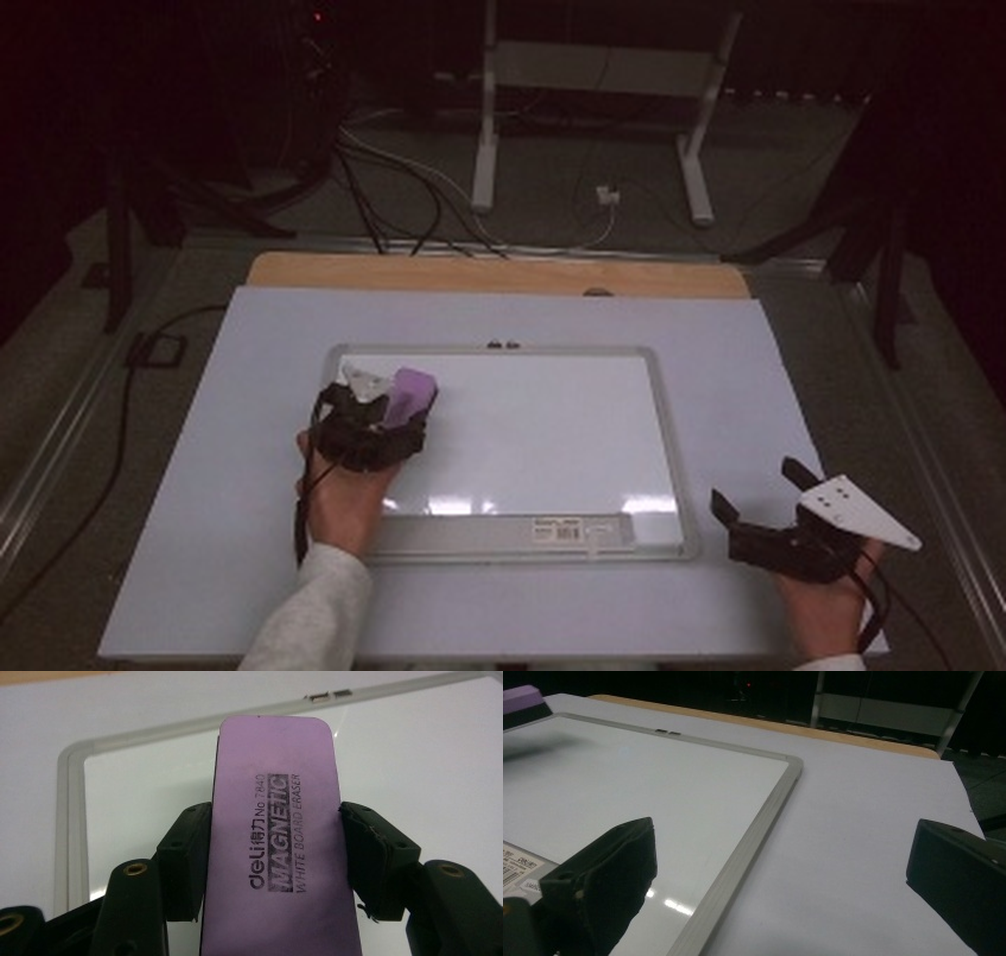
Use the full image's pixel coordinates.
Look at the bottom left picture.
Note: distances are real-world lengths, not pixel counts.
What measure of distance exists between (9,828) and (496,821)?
0.345 m

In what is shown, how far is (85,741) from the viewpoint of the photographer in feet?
0.678

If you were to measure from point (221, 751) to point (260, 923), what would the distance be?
0.064m

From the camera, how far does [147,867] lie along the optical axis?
0.066 m

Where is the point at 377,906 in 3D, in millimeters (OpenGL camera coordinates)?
(35, -26, -71)

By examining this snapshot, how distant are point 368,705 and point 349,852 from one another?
21.7 cm

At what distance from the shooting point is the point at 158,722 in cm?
23.4

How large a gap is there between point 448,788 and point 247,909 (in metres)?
0.206

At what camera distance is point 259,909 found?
77 mm

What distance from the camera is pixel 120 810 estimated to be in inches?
7.00

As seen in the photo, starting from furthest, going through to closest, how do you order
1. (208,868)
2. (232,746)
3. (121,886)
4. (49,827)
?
(49,827), (232,746), (208,868), (121,886)

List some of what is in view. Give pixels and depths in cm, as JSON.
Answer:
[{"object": "purple magnetic whiteboard eraser", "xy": [275, 843], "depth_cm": 8.6}]

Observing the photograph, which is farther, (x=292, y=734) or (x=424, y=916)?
(x=292, y=734)

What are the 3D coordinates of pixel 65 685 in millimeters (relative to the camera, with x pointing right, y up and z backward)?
(-188, 130, -259)

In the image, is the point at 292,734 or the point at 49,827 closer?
the point at 292,734

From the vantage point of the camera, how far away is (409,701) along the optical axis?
0.255 metres

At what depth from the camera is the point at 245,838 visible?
0.283 ft

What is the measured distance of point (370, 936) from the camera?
145 mm
